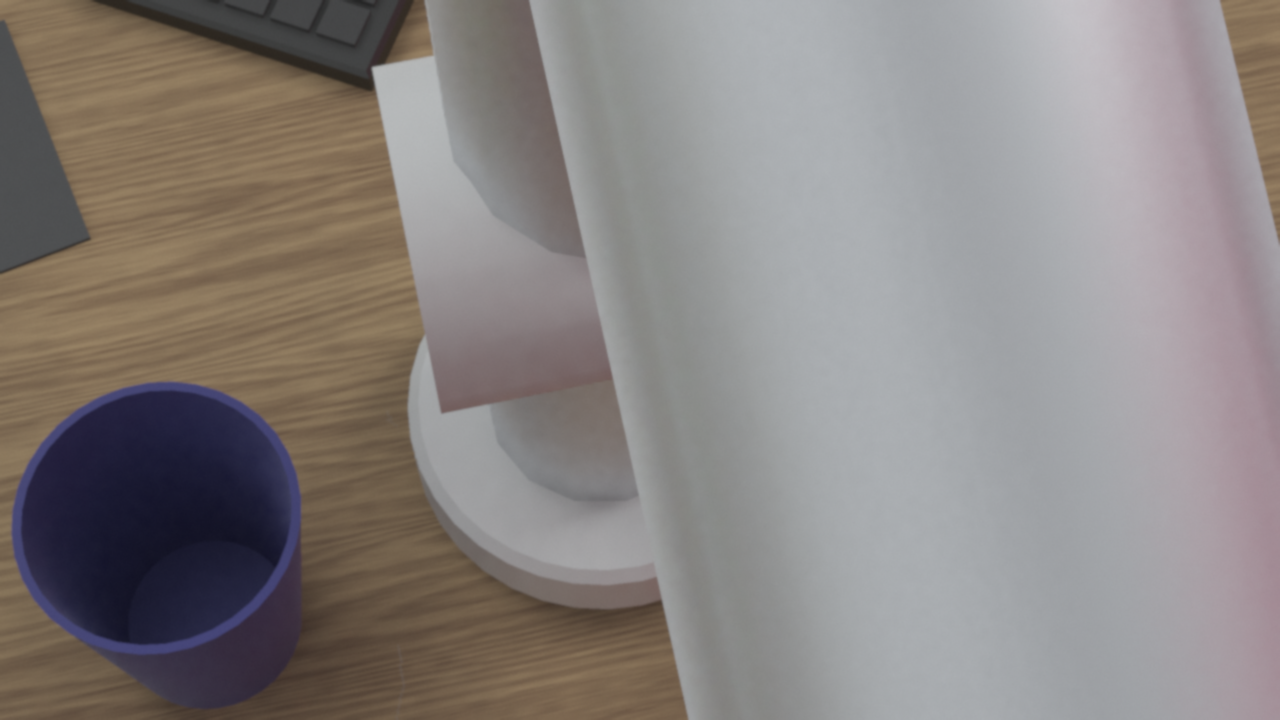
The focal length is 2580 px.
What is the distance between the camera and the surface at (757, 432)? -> 27.8 centimetres
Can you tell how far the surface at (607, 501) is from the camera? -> 88.9 centimetres
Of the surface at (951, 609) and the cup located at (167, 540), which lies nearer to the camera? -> the surface at (951, 609)
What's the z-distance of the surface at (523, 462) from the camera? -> 88.0 centimetres
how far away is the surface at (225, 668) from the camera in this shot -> 83.7 centimetres
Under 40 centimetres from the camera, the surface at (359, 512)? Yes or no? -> no
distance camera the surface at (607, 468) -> 86.0 centimetres
